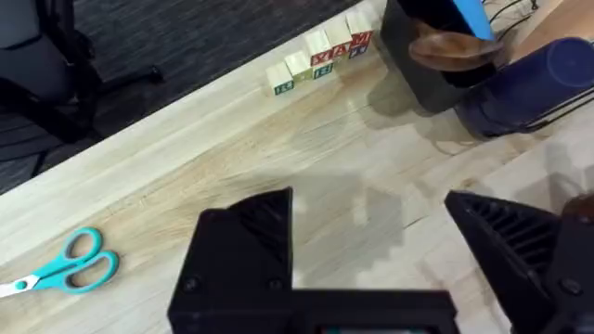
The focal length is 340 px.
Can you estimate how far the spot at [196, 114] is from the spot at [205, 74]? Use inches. 40.3 in
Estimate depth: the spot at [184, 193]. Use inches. 18.1 in
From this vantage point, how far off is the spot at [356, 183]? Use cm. 46.4 cm
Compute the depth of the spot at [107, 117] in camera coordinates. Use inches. 54.8 in
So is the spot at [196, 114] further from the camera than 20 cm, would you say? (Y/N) Y
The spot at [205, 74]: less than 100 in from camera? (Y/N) Y
